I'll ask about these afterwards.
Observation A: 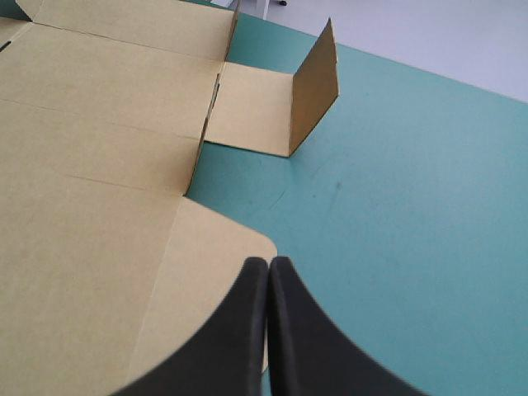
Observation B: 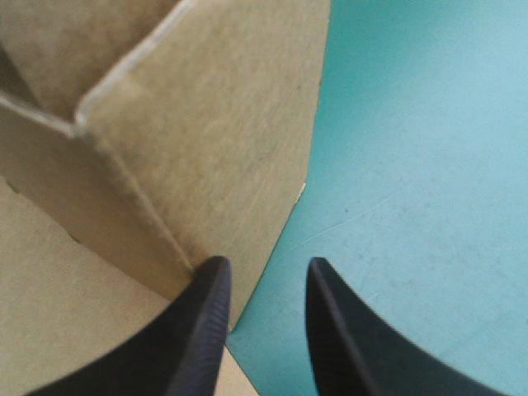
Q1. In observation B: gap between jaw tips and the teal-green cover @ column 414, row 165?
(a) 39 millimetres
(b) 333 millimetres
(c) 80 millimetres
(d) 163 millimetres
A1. d

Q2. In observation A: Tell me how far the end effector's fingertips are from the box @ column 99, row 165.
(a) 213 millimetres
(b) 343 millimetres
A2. b

